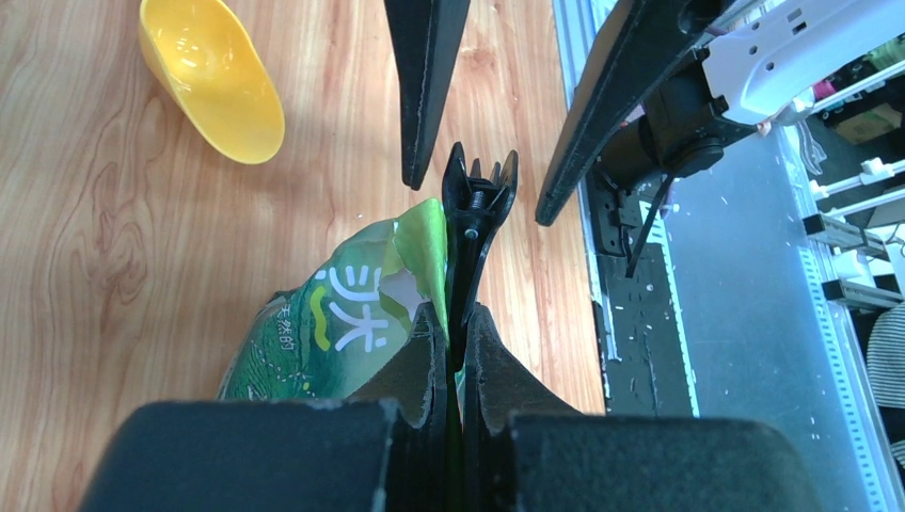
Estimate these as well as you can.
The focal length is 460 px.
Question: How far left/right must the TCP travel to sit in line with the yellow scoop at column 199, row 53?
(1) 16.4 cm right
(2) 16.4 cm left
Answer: (2) 16.4 cm left

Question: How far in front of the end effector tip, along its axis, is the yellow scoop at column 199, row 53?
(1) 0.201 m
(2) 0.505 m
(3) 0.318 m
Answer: (1) 0.201 m

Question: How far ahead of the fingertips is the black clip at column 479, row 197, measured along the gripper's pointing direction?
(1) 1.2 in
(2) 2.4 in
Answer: (1) 1.2 in

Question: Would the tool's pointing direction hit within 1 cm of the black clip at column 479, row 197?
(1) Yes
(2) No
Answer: (2) No

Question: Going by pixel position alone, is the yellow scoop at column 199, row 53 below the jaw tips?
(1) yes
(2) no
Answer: (2) no

